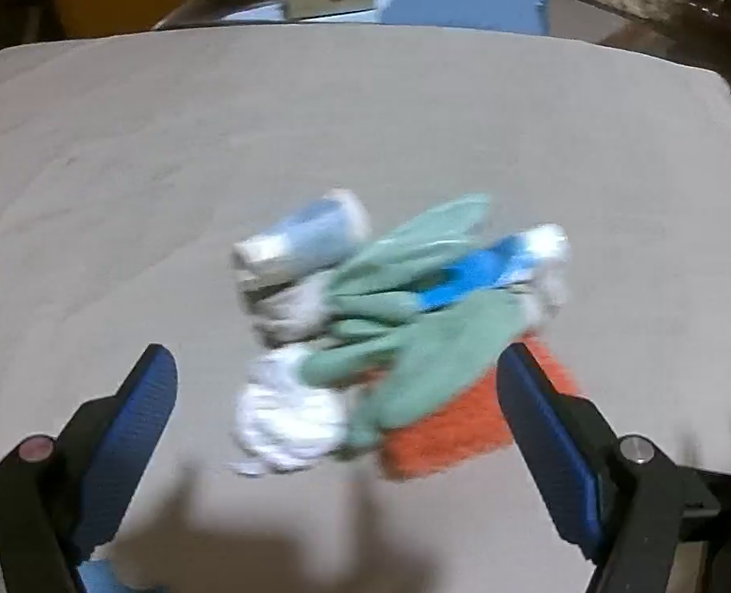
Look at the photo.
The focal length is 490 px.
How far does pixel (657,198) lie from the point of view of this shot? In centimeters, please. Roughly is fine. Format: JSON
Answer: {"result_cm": 35}
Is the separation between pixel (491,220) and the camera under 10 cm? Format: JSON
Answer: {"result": false}
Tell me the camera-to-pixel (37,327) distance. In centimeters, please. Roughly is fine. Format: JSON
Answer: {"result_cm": 31}
